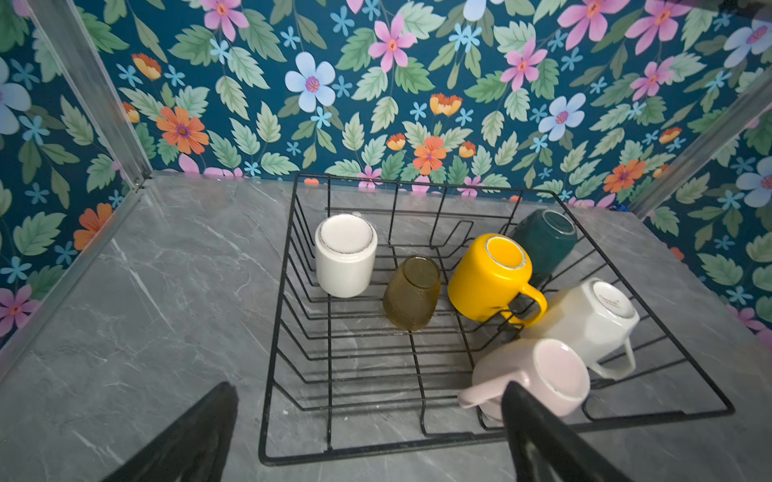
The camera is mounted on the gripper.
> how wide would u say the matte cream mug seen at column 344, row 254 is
0.077 m
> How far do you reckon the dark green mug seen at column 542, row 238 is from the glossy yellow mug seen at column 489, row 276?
0.111 m
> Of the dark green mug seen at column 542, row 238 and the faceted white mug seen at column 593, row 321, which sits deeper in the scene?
the dark green mug
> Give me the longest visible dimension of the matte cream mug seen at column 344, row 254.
0.110 m
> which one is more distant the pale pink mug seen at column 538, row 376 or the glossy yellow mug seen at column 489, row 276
the glossy yellow mug
